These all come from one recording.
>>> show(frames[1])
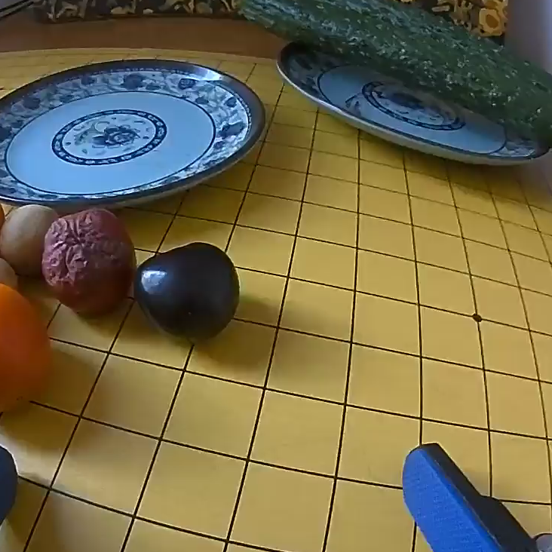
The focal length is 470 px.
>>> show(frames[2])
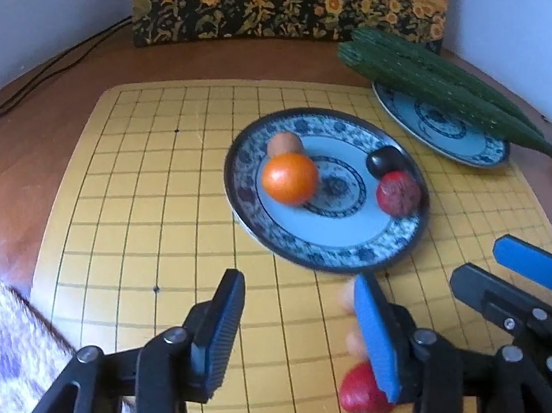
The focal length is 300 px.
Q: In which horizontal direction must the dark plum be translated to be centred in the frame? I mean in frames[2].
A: Left.
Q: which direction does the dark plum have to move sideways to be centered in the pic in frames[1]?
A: Right.
